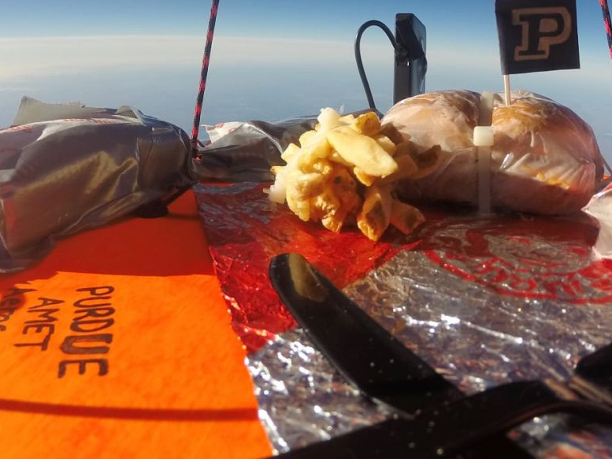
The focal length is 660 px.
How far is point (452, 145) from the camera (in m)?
0.295
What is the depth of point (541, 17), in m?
0.311
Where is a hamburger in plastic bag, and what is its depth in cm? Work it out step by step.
Pixel: (518, 150)
Edges: (382, 123), (601, 171)
Size in pixels = √((601 − 382)² + (171 − 123)²) = 224 px
Actual size ≈ 9.9 cm
Distance from the camera = focal length × actual size / size in pixels = 660 × 9.9 / 224 = 29.2 cm
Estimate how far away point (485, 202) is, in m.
0.297
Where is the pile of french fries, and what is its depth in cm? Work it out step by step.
Pixel: (350, 175)
Edges: (272, 171), (426, 172)
Size in pixels = √((426 − 272)² + (172 − 171)²) = 154 px
Actual size ≈ 6.5 cm
Distance from the camera = focal length × actual size / size in pixels = 660 × 6.5 / 154 = 27.9 cm
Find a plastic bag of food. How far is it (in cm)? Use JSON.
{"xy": [39, 181], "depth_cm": 27.5}
